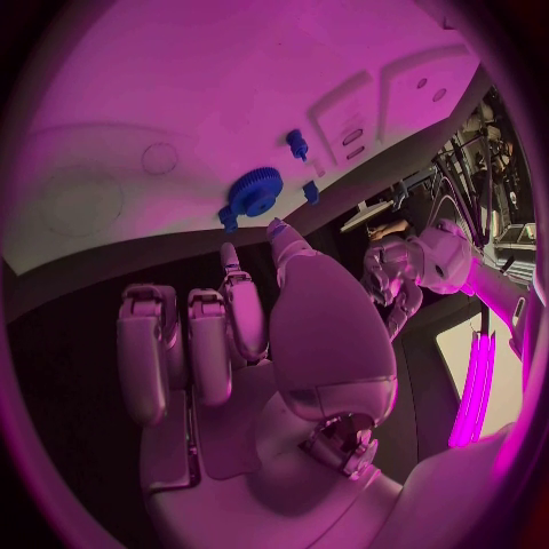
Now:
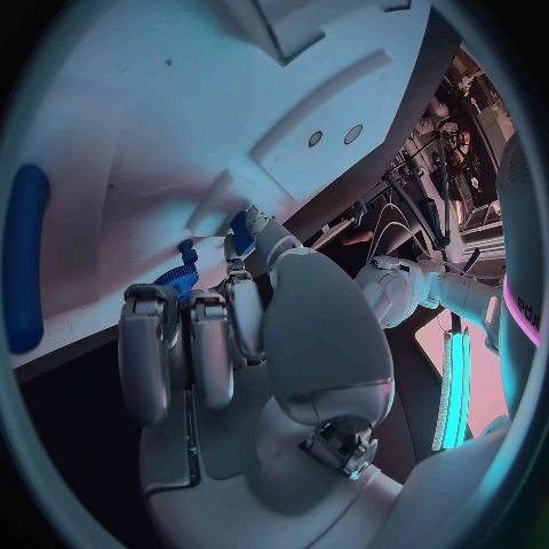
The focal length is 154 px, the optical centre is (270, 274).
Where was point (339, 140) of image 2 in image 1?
[430, 94]
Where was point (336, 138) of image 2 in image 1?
[429, 92]
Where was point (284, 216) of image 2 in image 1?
[364, 156]
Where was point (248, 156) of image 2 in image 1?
[380, 70]
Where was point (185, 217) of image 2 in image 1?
[316, 97]
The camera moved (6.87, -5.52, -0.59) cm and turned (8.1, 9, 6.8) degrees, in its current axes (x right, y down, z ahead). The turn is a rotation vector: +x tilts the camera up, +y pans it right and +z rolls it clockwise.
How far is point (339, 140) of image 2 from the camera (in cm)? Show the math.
Same point in image 1: (430, 94)
Lens distortion: too large to triangulate
Depth by eye ≈ 10.5 cm
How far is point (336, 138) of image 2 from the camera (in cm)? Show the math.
Same point in image 1: (429, 92)
Lens distortion: too large to triangulate
Depth by eye ≈ 10.3 cm
